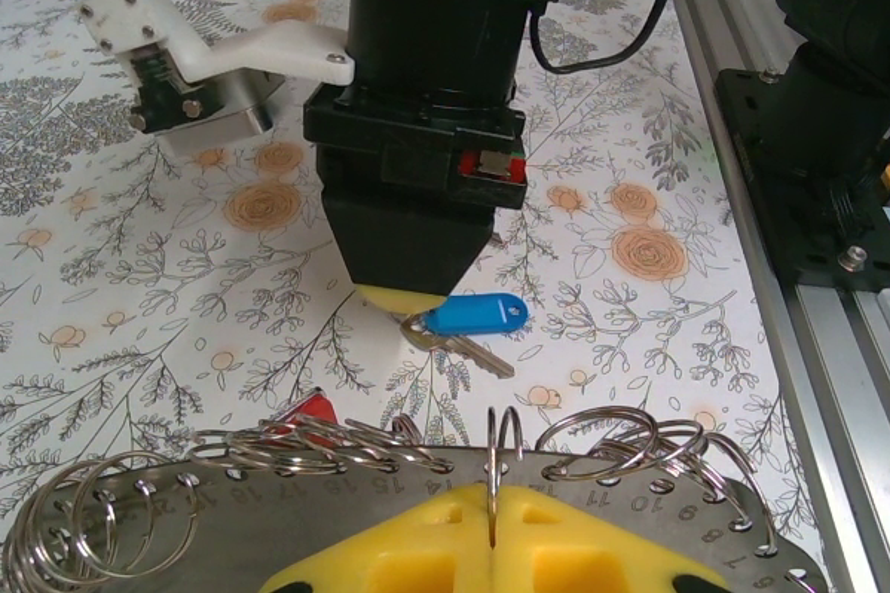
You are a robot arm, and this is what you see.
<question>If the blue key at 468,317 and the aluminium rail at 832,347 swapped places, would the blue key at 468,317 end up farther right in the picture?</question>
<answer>yes</answer>
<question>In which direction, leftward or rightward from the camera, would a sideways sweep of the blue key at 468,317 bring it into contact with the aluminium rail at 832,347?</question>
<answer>rightward</answer>
